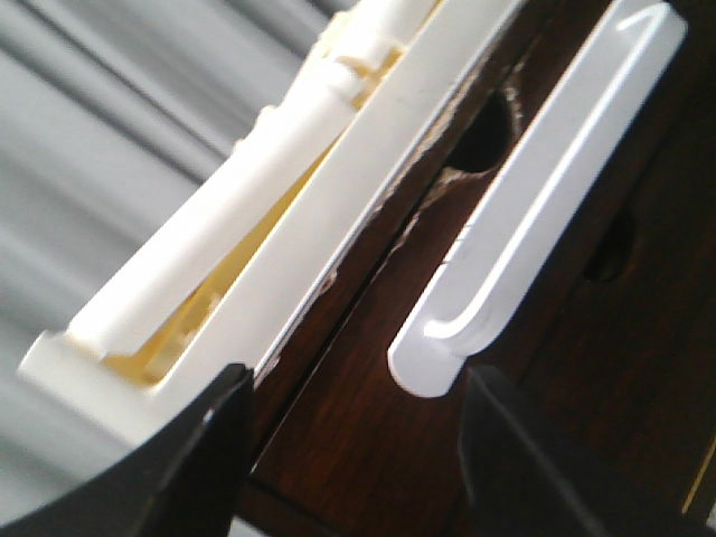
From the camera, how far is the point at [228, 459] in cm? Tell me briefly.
About 9.5 cm from the camera.
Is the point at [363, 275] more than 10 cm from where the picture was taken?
Yes.
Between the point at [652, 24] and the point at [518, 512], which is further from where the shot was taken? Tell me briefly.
Probably the point at [652, 24].
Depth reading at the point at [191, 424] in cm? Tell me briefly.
Approximately 8.6 cm.
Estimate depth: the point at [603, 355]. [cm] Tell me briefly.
Estimated at 24.4 cm.
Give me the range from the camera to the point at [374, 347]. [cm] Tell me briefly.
21.6 cm or so.
